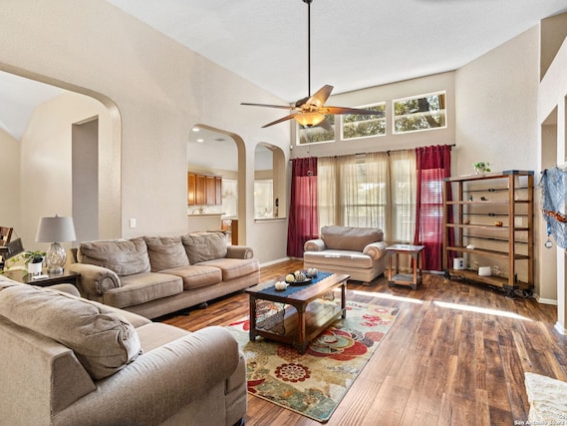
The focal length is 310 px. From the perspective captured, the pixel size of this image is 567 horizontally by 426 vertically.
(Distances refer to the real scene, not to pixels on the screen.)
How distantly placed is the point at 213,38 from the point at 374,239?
4.13m

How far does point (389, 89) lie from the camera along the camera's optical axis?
6.31m

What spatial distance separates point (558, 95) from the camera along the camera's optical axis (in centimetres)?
331

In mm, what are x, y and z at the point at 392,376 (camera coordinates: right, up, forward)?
(814, -1226, 2357)

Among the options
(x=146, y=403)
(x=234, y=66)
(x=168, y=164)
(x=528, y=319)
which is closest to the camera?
(x=146, y=403)

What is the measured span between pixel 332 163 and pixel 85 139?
4.68m

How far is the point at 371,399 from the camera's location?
2081mm

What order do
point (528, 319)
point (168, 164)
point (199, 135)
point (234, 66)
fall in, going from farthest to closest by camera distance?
point (199, 135), point (234, 66), point (168, 164), point (528, 319)

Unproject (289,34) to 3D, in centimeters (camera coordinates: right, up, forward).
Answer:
(8, 248, 435)

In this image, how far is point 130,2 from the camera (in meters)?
3.64

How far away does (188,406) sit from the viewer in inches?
56.1

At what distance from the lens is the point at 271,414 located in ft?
6.33

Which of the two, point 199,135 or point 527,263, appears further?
point 199,135

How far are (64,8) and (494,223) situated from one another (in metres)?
6.34

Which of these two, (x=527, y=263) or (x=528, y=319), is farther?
(x=527, y=263)

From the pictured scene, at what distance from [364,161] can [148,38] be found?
4366 mm

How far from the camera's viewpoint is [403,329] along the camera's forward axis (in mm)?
3249

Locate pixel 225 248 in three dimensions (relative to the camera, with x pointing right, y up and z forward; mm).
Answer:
(-899, -557, 4856)

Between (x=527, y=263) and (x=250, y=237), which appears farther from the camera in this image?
(x=250, y=237)

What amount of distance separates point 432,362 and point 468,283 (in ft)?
10.1

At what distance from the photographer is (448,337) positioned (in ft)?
10.00

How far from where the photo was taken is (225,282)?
4.20 meters

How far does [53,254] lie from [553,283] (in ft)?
19.5
